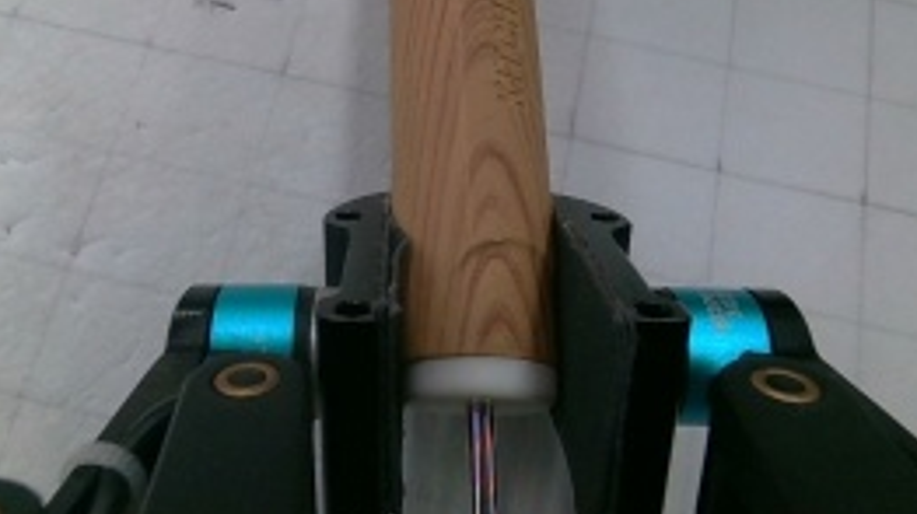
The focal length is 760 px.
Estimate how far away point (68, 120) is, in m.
0.122
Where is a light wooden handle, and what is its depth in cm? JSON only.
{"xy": [467, 29], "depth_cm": 8.9}
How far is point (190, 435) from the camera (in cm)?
6.2
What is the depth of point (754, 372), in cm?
6.9
